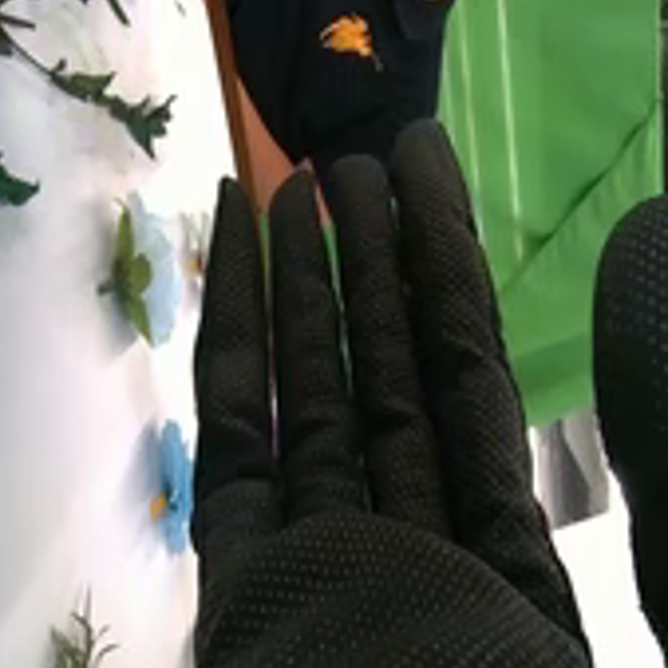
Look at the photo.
What's the depth to the leafy sprig @ <84, 81>? Answer in centimetres.
Answer: 24.9 cm
Under 30 cm from the camera, the light blue flower @ <152, 270>? Reply YES or NO.
Answer: YES
Is it the surface at <33, 254> or the surface at <223, 84> that's closer to the camera?
Answer: the surface at <33, 254>
If I'm looking through this camera, how far away is the surface at <77, 397>? Answer in centimetres.
Answer: 22.4 cm
how about the surface at <586, 270>, is it farther than 70 cm from the camera
Reply YES or NO.
Answer: YES
Find the distance between the leafy sprig @ <84, 81> and the surface at <223, 84>. Answer in centimetres.
Answer: 20.8 cm
Estimate the camera's range to the surface at <17, 160>. Answer in centimetres.
Answer: 20.6 cm
depth of the surface at <563, 535>
Answer in centimetres.
Answer: 305.6 cm
